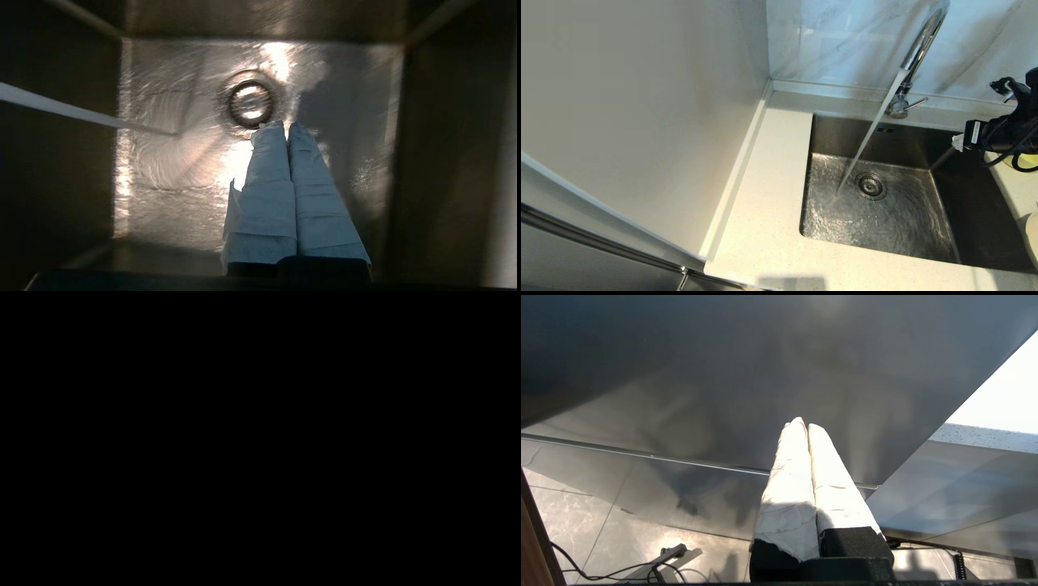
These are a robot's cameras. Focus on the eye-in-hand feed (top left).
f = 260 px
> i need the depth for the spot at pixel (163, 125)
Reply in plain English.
The spot at pixel (163, 125) lies at roughly 482 mm from the camera.
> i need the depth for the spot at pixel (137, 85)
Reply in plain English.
The spot at pixel (137, 85) lies at roughly 481 mm from the camera.
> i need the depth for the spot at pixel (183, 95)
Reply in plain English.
The spot at pixel (183, 95) lies at roughly 476 mm from the camera.
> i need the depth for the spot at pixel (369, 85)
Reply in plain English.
The spot at pixel (369, 85) lies at roughly 429 mm from the camera.
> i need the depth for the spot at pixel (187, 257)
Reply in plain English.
The spot at pixel (187, 257) lies at roughly 459 mm from the camera.
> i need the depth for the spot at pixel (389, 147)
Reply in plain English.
The spot at pixel (389, 147) lies at roughly 426 mm from the camera.
